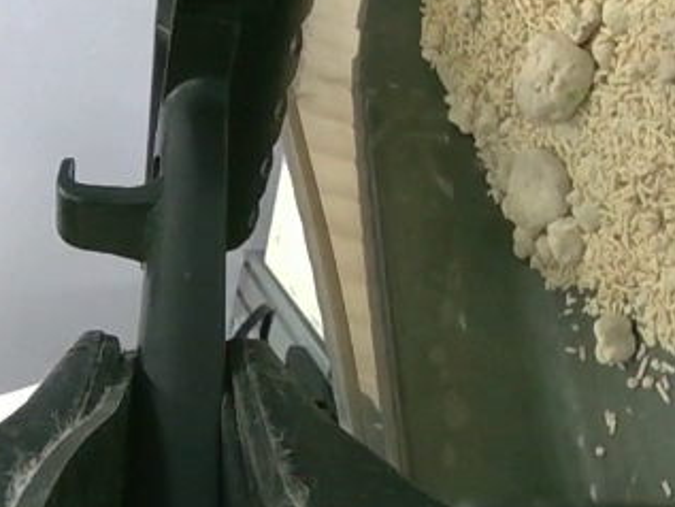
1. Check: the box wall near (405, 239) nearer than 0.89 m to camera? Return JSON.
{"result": true}
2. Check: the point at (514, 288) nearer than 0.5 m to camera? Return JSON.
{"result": true}
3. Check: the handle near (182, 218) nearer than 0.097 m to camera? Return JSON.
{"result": false}
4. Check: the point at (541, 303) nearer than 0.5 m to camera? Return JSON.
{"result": true}
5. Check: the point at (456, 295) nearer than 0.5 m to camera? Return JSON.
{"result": true}
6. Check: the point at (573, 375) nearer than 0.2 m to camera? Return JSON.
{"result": false}
